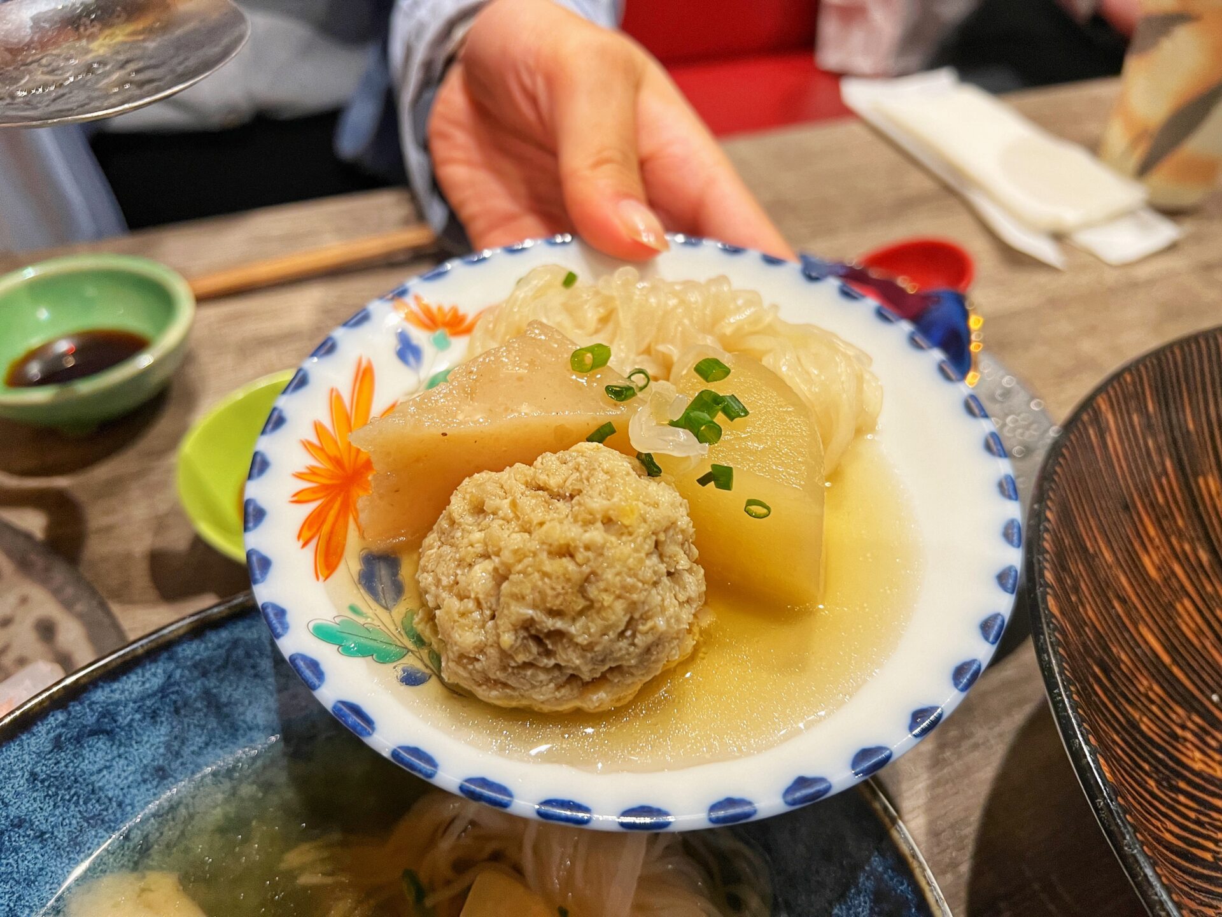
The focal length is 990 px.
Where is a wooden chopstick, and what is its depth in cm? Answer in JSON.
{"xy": [312, 262], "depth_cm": 33.1}
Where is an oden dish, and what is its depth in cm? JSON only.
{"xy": [765, 609], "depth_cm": 20.1}
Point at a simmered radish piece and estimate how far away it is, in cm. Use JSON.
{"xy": [479, 429], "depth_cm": 18.5}
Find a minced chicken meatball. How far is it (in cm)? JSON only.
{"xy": [560, 582], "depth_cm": 16.3}
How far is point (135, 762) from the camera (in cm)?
20.1
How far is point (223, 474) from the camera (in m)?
0.265
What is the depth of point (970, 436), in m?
0.211
